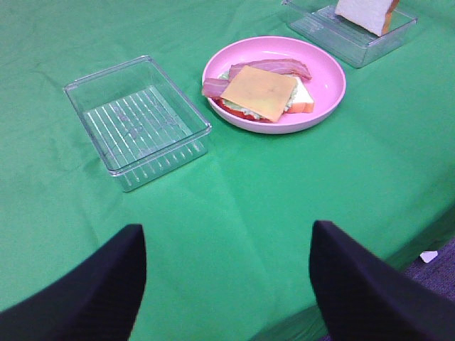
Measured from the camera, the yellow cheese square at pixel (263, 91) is 0.497 m away.
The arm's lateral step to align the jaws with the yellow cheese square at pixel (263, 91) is 0.058 m to the right.
